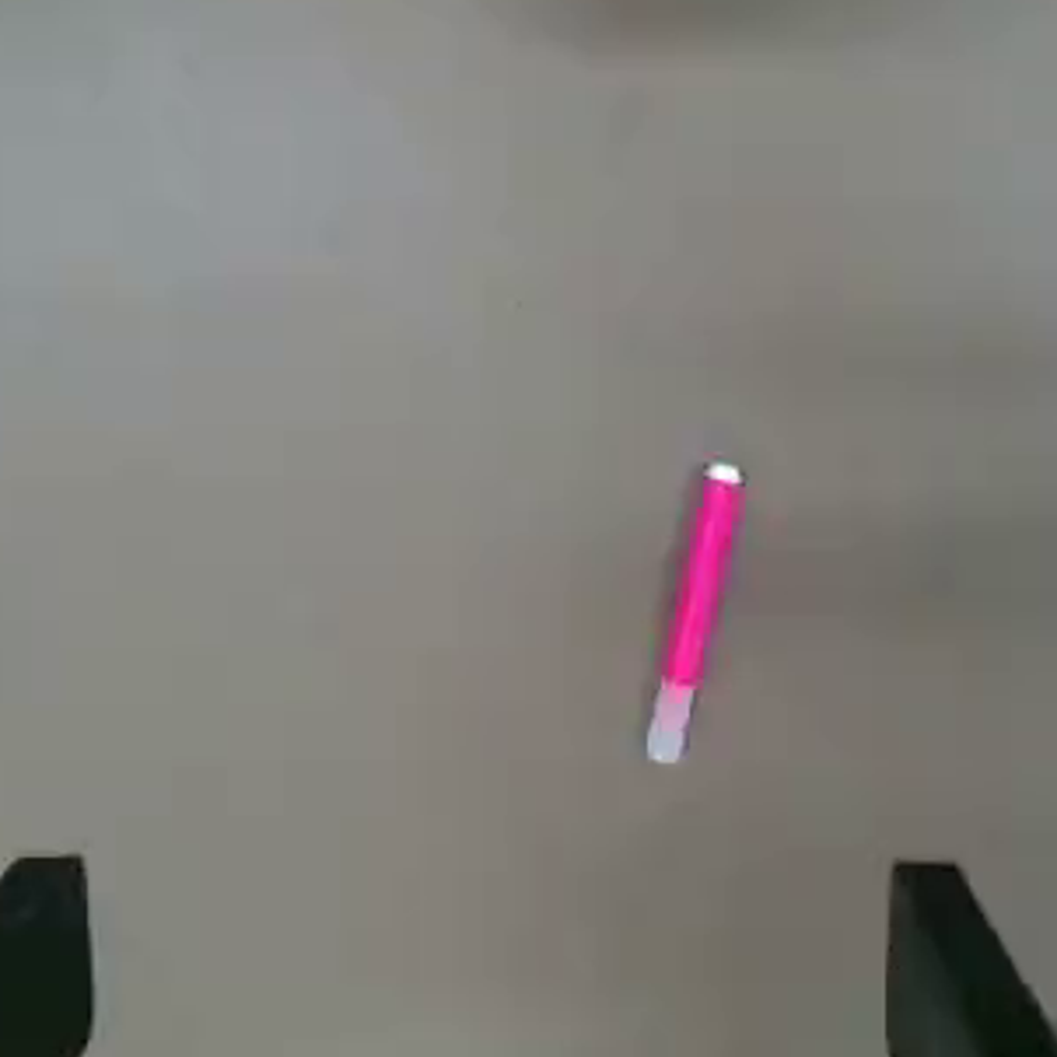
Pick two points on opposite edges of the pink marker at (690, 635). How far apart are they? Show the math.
Physical span ≈ 13.4 cm
Endpoints: (664, 760), (728, 462)
Apparent span = √((728 − 664)² + (760 − 462)²) = 305 px
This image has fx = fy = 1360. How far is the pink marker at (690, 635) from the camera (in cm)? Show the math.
Depth = focal length × physical span / apparent span = 1360 × 13.4 / 305 = 59.8 cm
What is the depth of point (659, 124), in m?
0.565
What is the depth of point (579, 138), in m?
0.565
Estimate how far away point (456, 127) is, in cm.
56.5
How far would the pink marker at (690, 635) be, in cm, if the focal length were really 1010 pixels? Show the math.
Depth = focal length × physical span / apparent span = 1010 × 13.4 / 305 = 44.4 cm
